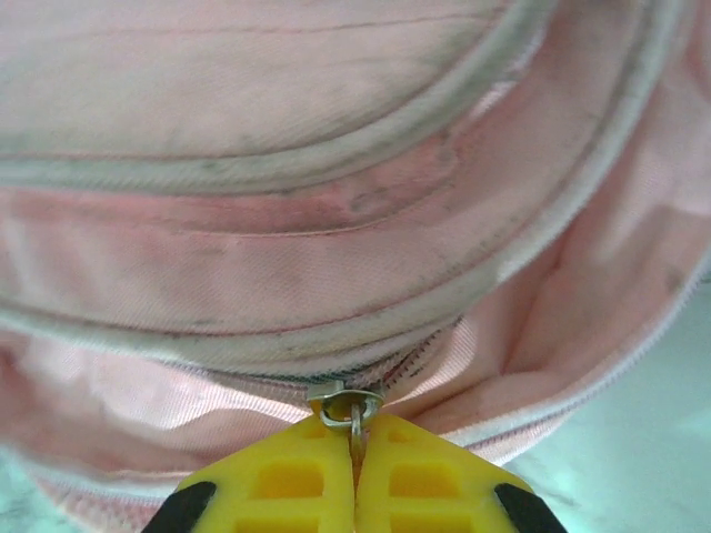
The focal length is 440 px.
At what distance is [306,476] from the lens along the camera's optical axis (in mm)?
71

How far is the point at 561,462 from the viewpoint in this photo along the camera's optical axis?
17.5 centimetres

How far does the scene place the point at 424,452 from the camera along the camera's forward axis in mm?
73

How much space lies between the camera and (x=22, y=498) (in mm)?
252

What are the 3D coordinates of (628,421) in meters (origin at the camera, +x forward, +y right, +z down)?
(0.170, 0.107, 0.059)

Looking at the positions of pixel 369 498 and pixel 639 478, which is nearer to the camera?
pixel 369 498

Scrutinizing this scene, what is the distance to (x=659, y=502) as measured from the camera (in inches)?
6.45

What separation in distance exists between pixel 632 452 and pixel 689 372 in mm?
38

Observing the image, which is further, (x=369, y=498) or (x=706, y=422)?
(x=706, y=422)

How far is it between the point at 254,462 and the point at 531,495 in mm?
42

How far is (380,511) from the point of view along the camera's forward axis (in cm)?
5.8

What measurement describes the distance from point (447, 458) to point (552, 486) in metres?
0.134

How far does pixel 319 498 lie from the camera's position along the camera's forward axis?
61 millimetres

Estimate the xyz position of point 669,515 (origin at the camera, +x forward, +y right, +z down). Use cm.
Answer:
(16.2, 11.8, 9.2)

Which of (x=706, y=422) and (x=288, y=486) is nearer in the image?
(x=288, y=486)

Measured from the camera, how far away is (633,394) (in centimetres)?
17.1

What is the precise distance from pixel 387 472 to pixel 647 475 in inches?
5.98

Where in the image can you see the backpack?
(333,255)
